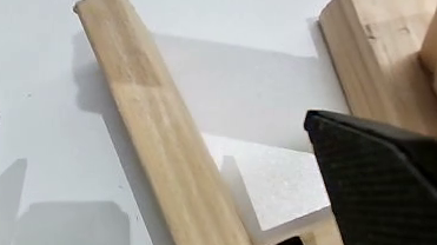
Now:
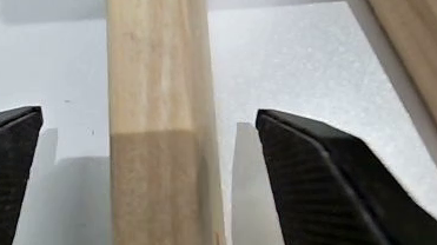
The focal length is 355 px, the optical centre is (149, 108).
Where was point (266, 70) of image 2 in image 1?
[285, 202]
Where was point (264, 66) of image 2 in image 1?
[283, 199]
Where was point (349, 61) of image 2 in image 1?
hidden
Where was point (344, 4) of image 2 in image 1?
hidden
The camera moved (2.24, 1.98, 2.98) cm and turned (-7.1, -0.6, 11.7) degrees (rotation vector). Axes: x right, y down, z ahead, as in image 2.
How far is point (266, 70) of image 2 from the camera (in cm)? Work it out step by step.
Same point in image 1: (285, 202)
Lens distortion: small
Without the rotation = (285, 202) rotated by (7.1, 0.6, -11.7) degrees = (298, 128)
Shift in y = 128 − 70 = 58 px
Pixels from centre = 128 − 108 = 20 px
Depth = (focal length × move down − pixels from centre × move ahead) ÷ shift = (355 × 1.98 − 20 × 2.98) ÷ 58 = (702.9 − 59.6) ÷ 58 = 643.3 ÷ 58 = 11.1 cm
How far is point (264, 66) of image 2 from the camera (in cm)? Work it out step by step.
Same point in image 1: (283, 199)
Lens distortion: small
Without the rotation = (283, 199) rotated by (7.1, 0.6, -11.7) degrees = (296, 125)
Shift in y = 125 − 66 = 59 px
Pixels from centre = 125 − 108 = 17 px
Depth = (focal length × move down − pixels from centre × move ahead) ÷ shift = (355 × 1.98 − 17 × 2.98) ÷ 59 = (702.9 − 50.66) ÷ 59 = 652.24 ÷ 59 = 11.1 cm
